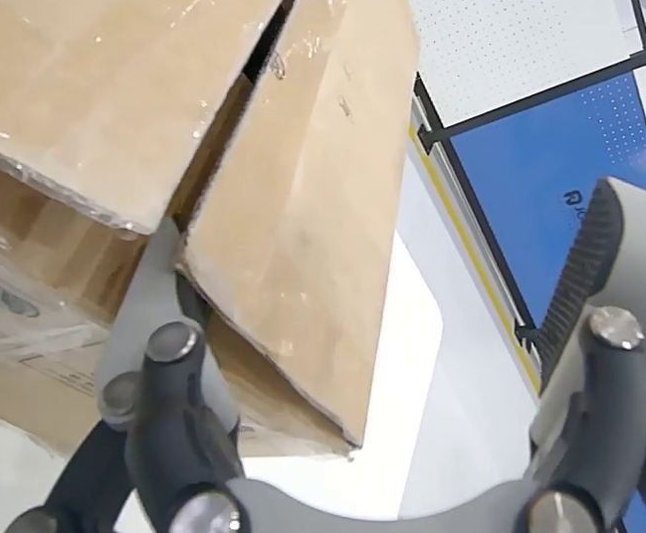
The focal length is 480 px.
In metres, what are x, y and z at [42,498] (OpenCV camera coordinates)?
(-0.133, 0.110, 0.273)

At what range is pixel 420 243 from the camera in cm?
212.0

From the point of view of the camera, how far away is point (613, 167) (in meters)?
2.32

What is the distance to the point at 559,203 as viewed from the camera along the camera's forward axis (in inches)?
101.00

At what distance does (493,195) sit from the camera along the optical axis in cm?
269.9

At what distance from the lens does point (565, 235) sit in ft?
8.78

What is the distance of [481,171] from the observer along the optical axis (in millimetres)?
2629

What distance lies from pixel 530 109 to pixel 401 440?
2233 mm

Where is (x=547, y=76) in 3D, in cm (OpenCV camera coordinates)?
(109.7, -90.9, 215.4)

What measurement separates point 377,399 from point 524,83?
2213 millimetres

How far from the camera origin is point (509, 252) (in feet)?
9.49

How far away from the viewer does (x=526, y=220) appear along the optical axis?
8.920 feet

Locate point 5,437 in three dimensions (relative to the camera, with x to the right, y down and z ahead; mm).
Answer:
(-148, 79, 265)

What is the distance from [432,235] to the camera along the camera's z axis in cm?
224.0
